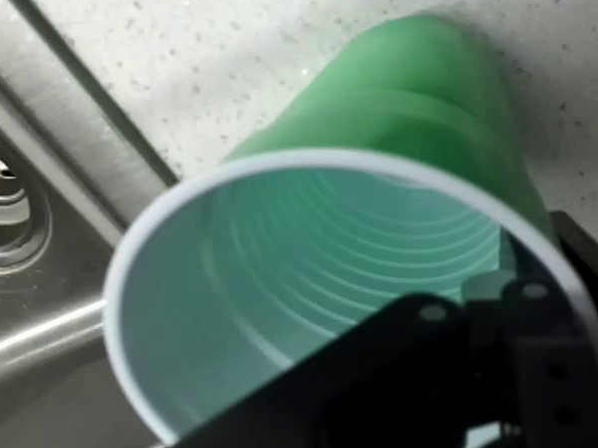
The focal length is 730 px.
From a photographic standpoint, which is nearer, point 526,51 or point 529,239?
point 529,239

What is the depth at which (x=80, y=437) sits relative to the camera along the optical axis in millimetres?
447

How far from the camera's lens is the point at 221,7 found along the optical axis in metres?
0.239

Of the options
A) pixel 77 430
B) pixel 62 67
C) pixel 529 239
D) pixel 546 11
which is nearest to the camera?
pixel 529 239

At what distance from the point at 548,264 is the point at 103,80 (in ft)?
0.622

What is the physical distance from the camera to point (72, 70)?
0.861 feet

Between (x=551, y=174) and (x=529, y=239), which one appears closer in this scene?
(x=529, y=239)

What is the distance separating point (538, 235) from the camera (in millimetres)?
116

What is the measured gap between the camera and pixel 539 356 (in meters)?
0.096

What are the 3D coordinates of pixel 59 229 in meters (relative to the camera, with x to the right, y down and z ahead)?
(-0.149, 0.002, 0.496)

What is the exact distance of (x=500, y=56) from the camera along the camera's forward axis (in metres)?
0.230

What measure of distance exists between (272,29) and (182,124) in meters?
0.052

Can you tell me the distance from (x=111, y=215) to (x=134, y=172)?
2.5 cm

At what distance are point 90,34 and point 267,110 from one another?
0.063m

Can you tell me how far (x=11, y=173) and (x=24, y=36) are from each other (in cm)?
29.6

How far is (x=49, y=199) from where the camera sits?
48.9 cm

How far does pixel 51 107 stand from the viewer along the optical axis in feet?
0.894

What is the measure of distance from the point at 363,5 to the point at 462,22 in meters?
0.032

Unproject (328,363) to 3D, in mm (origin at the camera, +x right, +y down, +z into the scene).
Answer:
(5, 20, 109)

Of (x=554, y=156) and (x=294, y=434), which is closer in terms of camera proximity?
(x=294, y=434)

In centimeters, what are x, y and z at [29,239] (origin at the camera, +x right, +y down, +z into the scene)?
(-17.3, 0.9, 51.3)

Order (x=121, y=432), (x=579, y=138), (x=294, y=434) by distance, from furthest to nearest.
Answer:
1. (x=121, y=432)
2. (x=579, y=138)
3. (x=294, y=434)

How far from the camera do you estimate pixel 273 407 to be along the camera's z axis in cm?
10.1
